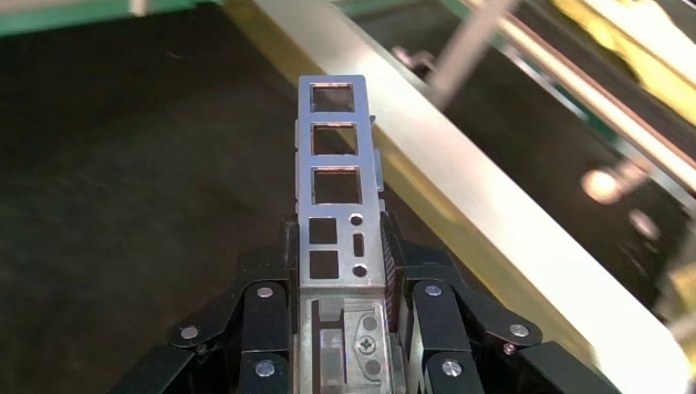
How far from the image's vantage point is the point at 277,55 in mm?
431

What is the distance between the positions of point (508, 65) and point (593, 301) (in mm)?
1210

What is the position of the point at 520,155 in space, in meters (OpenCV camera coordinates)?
(0.437, -0.104, 1.273)

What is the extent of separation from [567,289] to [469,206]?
0.385 feet

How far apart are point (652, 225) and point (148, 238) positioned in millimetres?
1395

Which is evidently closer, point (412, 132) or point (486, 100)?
point (412, 132)

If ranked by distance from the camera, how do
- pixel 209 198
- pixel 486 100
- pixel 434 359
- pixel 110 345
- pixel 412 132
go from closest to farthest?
pixel 434 359, pixel 110 345, pixel 209 198, pixel 412 132, pixel 486 100

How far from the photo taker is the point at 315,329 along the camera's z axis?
14.1 centimetres

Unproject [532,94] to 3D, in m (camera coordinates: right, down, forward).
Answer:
(0.539, -0.298, 1.480)

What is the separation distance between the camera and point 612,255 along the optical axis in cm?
117.7

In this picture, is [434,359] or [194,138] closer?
[434,359]

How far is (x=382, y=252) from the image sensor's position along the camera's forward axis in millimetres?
155

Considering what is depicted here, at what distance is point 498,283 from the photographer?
0.364 meters

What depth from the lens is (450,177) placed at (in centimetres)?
47.3

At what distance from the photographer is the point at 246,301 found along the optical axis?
11.4 cm

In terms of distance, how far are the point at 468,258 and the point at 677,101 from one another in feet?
2.071

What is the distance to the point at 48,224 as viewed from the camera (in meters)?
0.260

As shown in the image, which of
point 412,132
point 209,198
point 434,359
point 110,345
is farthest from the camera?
point 412,132

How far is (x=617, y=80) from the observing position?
32.31 inches

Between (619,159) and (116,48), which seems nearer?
(116,48)

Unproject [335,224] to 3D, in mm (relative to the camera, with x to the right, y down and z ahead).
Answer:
(-4, 9, 163)

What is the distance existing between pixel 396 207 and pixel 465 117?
0.964 m

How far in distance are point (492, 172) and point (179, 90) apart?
31.7 cm
